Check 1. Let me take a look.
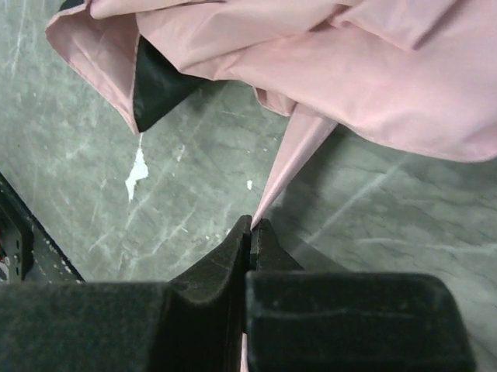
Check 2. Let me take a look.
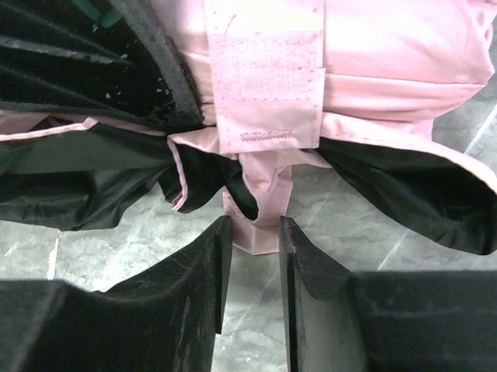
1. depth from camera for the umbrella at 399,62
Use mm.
about 88mm
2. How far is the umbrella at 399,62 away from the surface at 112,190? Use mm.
about 104mm
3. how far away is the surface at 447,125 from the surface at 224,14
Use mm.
about 111mm
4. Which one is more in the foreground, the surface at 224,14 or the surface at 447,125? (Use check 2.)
the surface at 224,14
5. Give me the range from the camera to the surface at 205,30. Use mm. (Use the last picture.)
about 89mm
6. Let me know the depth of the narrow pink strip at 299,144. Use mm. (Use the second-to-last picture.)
about 122mm
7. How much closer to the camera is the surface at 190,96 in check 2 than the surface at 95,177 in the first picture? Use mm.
143mm
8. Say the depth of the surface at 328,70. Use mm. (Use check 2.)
about 90mm
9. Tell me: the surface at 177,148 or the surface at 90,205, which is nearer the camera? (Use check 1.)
the surface at 177,148
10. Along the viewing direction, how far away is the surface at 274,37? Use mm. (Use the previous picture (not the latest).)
about 111mm
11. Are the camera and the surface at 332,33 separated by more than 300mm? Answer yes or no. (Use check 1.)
no
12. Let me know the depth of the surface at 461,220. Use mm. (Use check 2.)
about 103mm
